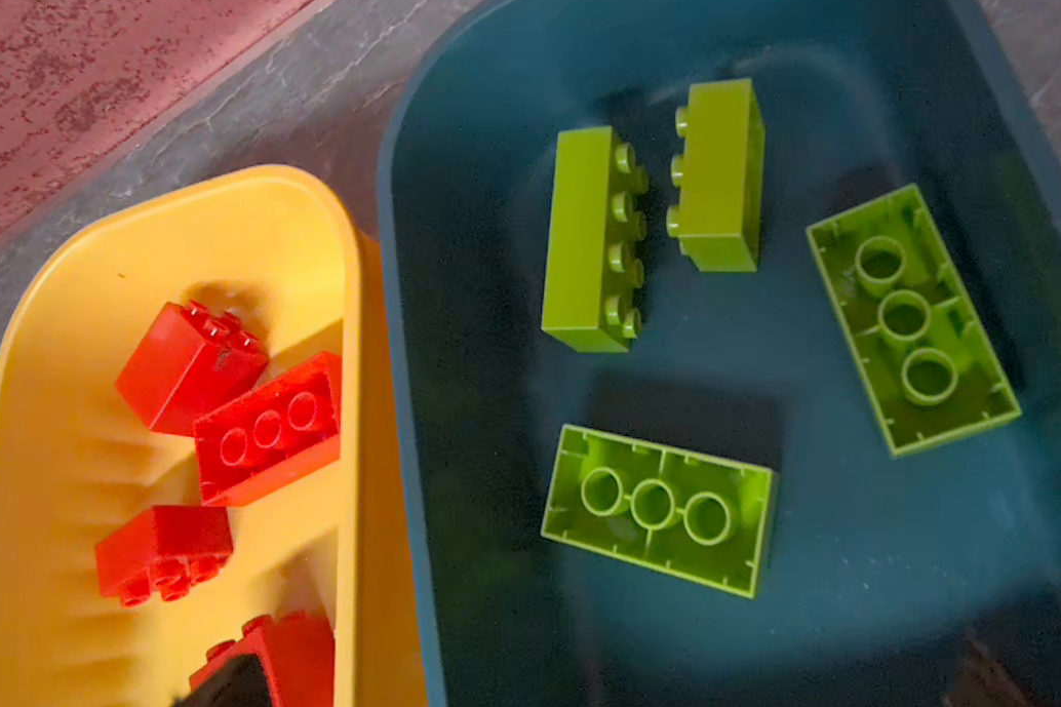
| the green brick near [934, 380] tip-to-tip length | 6.4 cm |
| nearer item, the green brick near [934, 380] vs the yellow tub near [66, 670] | The green brick |
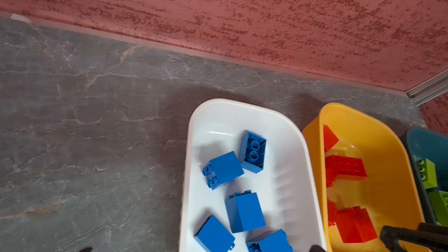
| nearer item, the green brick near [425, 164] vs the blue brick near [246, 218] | The blue brick |
